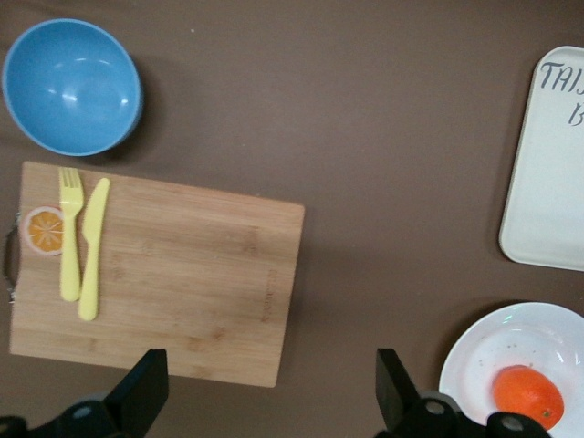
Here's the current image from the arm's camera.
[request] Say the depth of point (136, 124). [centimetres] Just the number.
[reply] 37.9
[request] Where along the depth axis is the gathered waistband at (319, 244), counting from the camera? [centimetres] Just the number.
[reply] Not in view
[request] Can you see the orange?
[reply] Yes
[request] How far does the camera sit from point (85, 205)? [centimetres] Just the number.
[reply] 41.3
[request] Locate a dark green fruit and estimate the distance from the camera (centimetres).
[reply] No dark green fruit in view
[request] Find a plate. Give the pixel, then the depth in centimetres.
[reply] (520, 347), 47.2 cm
